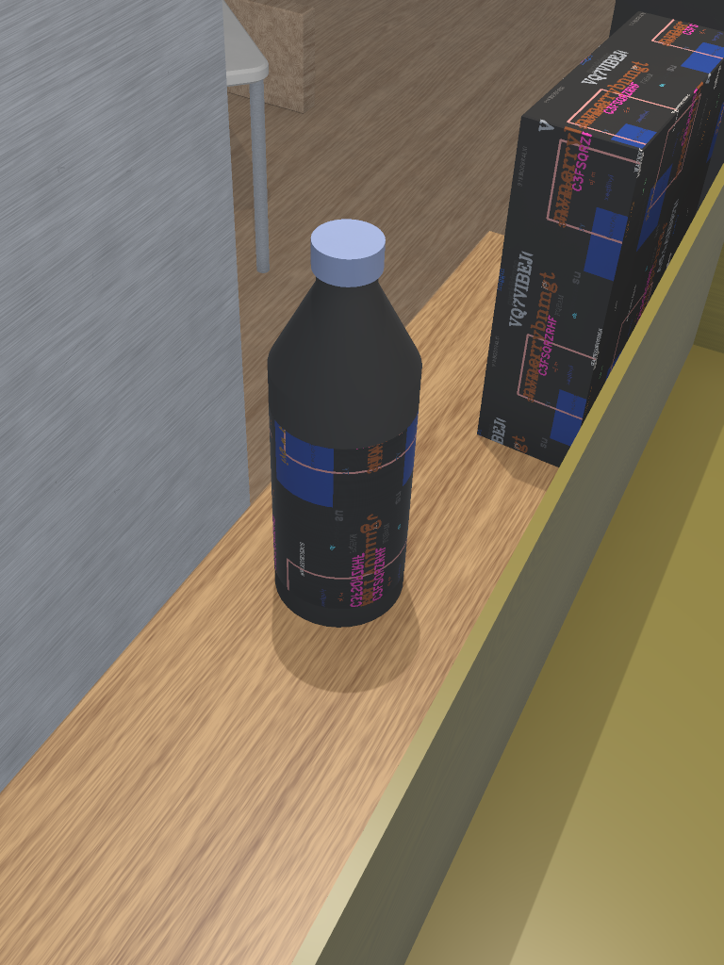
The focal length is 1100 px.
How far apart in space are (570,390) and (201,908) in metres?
0.33

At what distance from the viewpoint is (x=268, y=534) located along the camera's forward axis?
0.61 metres

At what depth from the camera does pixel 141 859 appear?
471 millimetres

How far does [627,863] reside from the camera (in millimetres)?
474

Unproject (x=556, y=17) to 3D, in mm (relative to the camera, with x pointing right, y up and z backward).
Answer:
(615, 1470, -3491)

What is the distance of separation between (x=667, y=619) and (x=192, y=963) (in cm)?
28.7

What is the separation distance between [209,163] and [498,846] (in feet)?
2.06

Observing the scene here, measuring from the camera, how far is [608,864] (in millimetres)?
473

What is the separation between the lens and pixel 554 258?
0.57 m

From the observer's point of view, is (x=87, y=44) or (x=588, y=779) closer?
(x=588, y=779)

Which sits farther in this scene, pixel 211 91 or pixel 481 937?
pixel 211 91

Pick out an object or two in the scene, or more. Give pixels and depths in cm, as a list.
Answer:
- bottle [342,435]: 47.2 cm

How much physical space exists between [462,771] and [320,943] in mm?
135

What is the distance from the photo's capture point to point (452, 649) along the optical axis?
0.56 meters

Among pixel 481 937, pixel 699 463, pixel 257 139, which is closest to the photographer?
pixel 481 937

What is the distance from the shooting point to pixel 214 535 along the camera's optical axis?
1.17 metres

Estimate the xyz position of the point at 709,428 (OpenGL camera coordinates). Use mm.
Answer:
(214, 33, -680)

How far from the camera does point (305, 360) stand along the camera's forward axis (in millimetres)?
462
